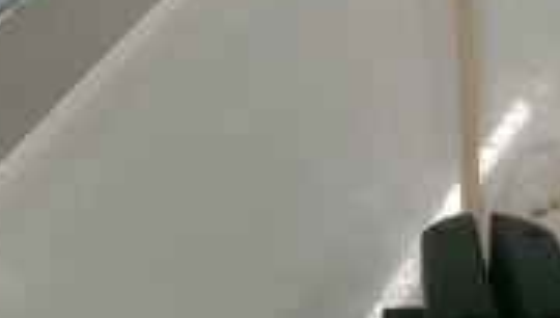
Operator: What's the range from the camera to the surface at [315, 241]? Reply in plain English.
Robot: Relative to the camera, the surface at [315, 241] sits at a depth of 0.120 meters.
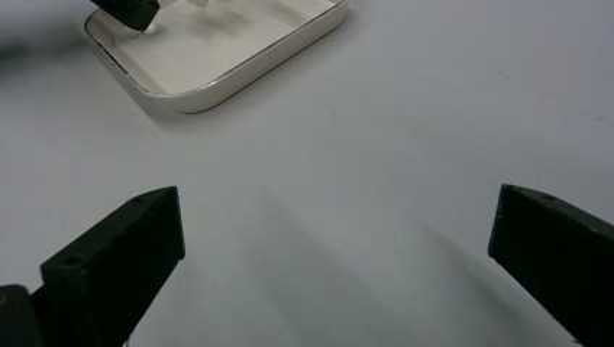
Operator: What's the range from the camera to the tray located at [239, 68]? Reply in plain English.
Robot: Relative to the camera, the tray located at [239, 68] sits at a depth of 0.164 meters.
